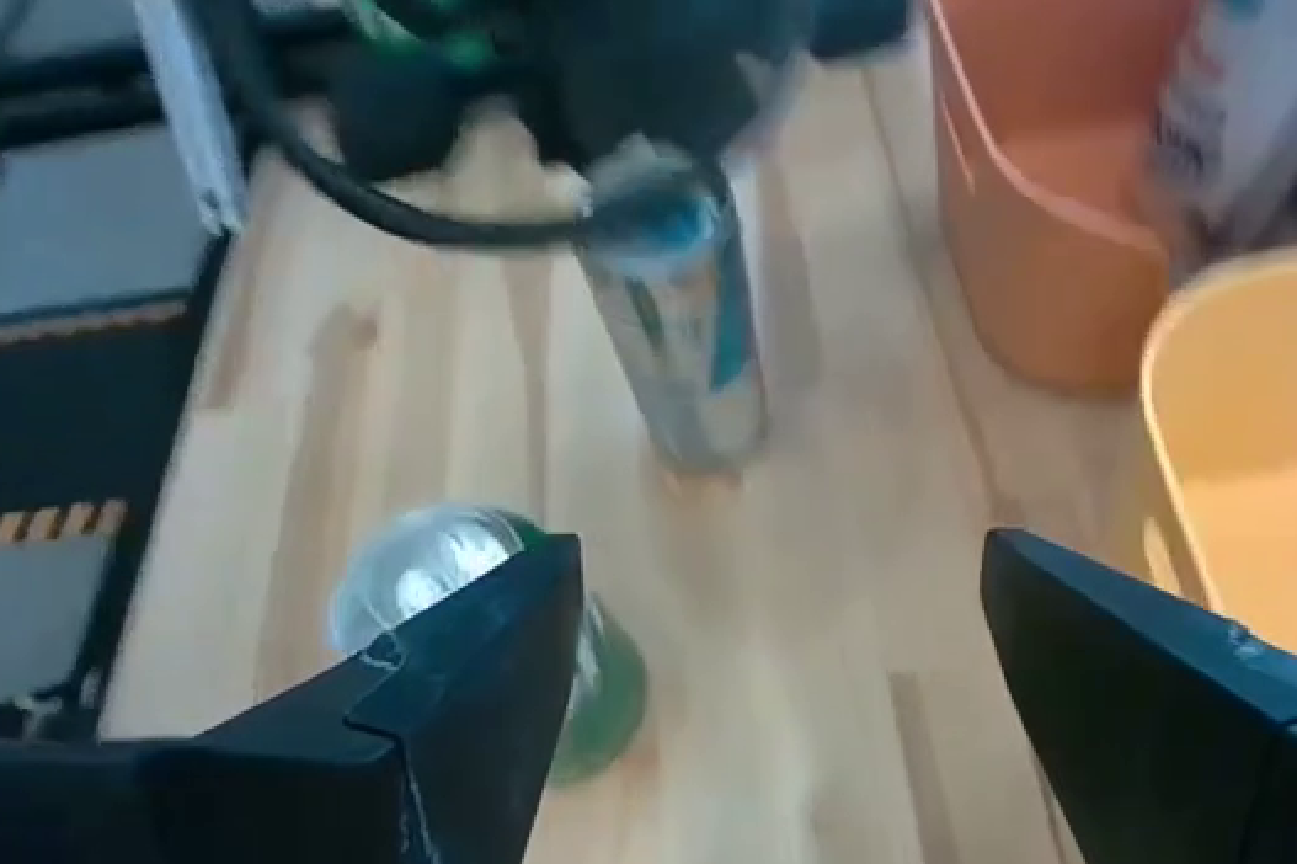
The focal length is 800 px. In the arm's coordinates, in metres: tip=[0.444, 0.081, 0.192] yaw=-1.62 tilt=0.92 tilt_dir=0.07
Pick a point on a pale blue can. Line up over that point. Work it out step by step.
Pale blue can: at (682, 333)
Going straight down, the gripper lands at: (845, 794)
Error right in the picture ≈ -0.043 m
Error up in the picture ≈ 0.134 m
Picture right, in the arm's axes = (cos(yaw), sin(yaw)) = (cos(-1.62), sin(-1.62)) = (-0.049, -0.999)
Picture up, in the arm's axes = (-sin(yaw), cos(yaw)) = (0.999, -0.049)
Move = error right × picture right + error up × picture up = -0.043 × (-0.049, -0.999) + 0.134 × (0.999, -0.049) = (0.136, 0.036) m
New position = tip + move = (0.444, 0.081) + (0.136, 0.036) = (0.580, 0.117) m
Distance to move = √(0.136² + 0.036²) = 0.141 m
Lined up already (within 0.02 m)? 0.141 ≥ 0.02, so no
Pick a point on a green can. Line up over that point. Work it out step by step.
Green can: at (604, 707)
Going straight down, the gripper lands at: (845, 794)
Error right in the picture ≈ -0.073 m
Error up in the picture ≈ 0.020 m
Picture right, in the arm's axes = (cos(yaw), sin(yaw)) = (cos(-1.62), sin(-1.62)) = (-0.049, -0.999)
Picture up, in the arm's axes = (-sin(yaw), cos(yaw)) = (0.999, -0.049)
Move = error right × picture right + error up × picture up = -0.073 × (-0.049, -0.999) + 0.020 × (0.999, -0.049) = (0.024, 0.072) m
New position = tip + move = (0.444, 0.081) + (0.024, 0.072) = (0.468, 0.153) m
Distance to move = √(0.024² + 0.072²) = 0.076 m
Lined up already (within 0.02 m)? 0.076 ≥ 0.02, so no
